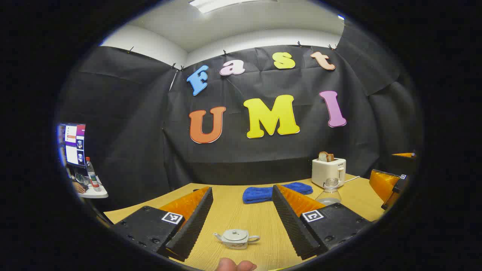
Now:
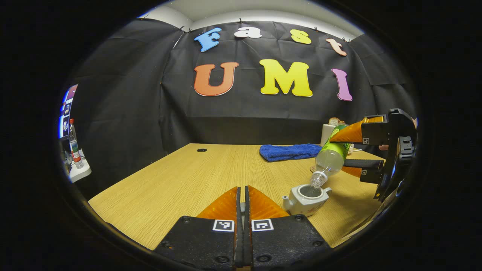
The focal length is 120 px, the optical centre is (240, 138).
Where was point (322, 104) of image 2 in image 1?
[311, 137]
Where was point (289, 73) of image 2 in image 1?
[273, 111]
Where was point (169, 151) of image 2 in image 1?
[171, 189]
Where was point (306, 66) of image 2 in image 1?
[291, 98]
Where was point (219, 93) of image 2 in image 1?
[211, 140]
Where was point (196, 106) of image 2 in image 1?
[193, 152]
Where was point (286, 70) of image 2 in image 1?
[270, 108]
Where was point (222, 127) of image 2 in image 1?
[216, 170]
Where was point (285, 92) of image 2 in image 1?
[271, 133]
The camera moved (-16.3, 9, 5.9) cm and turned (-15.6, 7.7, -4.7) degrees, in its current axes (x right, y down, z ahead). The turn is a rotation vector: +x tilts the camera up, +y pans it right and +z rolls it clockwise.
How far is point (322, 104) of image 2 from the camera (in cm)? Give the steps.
In image 1: (311, 137)
Lens distortion: too large to triangulate
Depth by eye ≈ 58.9 cm
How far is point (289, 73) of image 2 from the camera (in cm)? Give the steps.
In image 1: (273, 111)
Lens distortion: too large to triangulate
Depth by eye ≈ 59.4 cm
